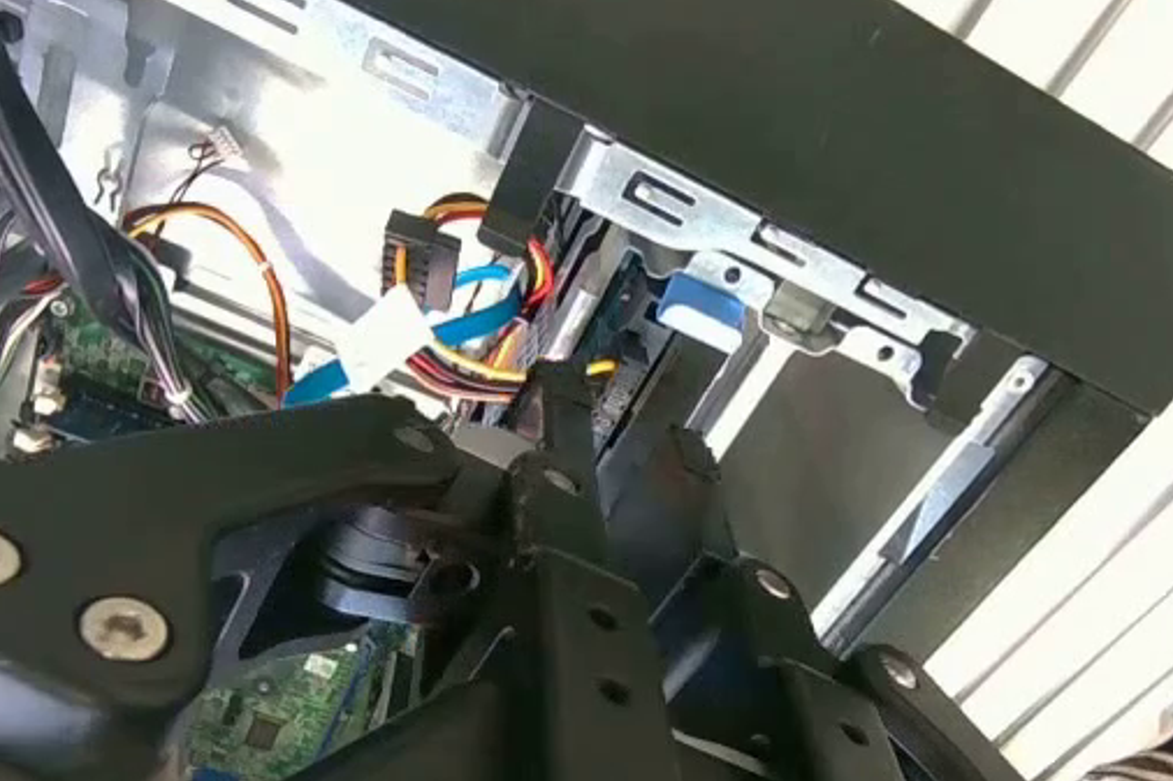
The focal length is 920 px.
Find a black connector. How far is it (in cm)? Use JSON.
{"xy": [432, 253], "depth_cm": 18.4}
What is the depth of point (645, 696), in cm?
8.3
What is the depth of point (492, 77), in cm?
14.4
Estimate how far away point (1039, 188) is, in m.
0.150
